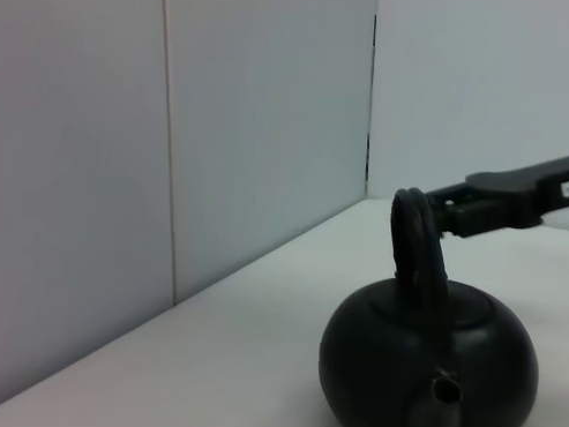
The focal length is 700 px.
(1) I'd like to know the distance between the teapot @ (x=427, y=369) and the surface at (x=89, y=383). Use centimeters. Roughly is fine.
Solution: Roughly 25 centimeters.
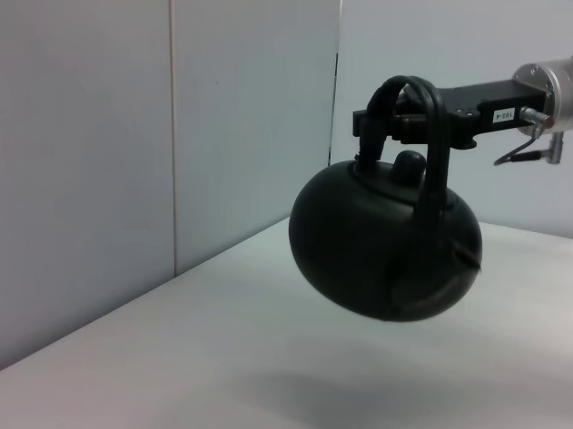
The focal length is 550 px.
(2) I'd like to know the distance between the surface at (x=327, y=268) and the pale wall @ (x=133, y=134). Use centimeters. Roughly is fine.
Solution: Roughly 28 centimeters.
